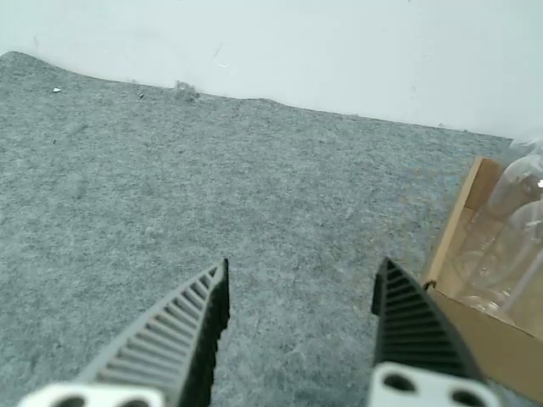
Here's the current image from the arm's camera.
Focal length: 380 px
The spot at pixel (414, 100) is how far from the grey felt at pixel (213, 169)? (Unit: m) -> 0.260 metres.
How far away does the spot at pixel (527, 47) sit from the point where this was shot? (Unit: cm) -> 38.9 centimetres.
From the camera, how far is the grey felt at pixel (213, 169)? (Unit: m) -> 0.360 metres.
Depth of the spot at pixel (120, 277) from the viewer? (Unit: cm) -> 26.6 centimetres.
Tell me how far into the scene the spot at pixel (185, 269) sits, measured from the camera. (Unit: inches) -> 10.9 inches.
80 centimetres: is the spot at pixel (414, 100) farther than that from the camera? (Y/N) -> N.
